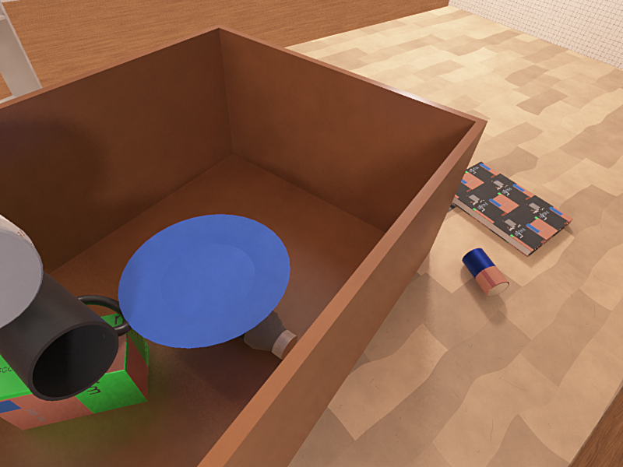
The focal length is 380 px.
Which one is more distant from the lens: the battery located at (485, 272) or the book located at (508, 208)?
book
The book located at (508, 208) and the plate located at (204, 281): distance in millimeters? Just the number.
500
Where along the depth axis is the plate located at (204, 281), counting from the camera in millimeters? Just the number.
397
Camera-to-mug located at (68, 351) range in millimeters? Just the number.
341
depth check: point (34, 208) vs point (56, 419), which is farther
point (34, 208)
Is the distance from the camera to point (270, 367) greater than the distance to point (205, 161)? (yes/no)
no
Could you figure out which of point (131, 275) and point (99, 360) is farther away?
point (131, 275)
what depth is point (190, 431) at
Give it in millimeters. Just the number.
387
